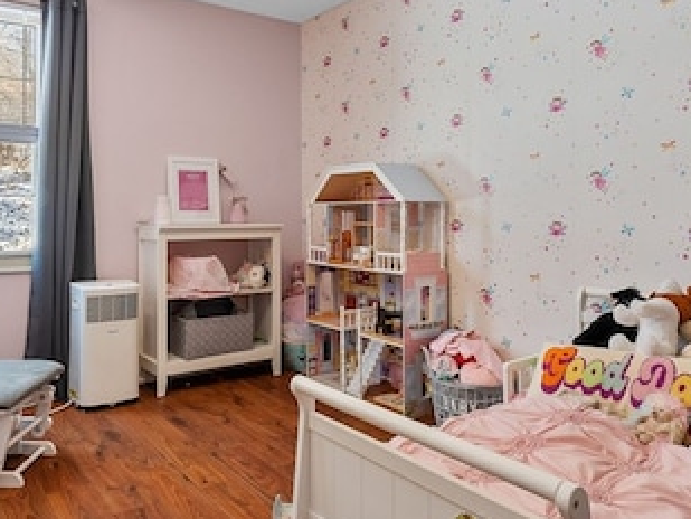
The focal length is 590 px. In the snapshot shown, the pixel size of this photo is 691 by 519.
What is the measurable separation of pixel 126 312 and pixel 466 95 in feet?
7.08

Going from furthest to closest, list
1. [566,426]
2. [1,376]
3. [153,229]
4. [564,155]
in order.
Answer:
[153,229]
[564,155]
[1,376]
[566,426]

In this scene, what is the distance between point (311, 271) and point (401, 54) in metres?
1.45

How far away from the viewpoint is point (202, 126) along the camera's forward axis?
3.75 metres

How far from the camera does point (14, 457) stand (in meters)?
2.43

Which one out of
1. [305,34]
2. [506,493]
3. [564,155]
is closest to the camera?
[506,493]

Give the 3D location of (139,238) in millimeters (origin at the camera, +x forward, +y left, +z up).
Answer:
(3528, 1289, 136)

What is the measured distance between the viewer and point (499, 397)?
112 inches

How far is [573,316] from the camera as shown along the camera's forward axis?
2.78 m

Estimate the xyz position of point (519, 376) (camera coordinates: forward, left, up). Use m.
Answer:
(2.50, -0.68, -0.46)

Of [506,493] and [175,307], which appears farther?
[175,307]

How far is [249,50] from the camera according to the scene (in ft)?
12.9

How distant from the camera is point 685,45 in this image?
7.74 feet

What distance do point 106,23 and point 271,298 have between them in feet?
6.46

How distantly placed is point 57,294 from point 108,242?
0.44m

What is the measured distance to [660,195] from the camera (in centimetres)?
247

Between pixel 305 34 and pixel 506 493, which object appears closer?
pixel 506 493

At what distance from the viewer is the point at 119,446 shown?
103 inches

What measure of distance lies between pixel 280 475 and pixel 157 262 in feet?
4.88

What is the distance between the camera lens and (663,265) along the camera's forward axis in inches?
97.9

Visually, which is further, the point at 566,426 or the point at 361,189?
the point at 361,189

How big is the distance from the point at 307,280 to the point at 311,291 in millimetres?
78

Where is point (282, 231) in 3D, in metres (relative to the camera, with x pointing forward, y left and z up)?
(4.17, 0.47, 0.21)
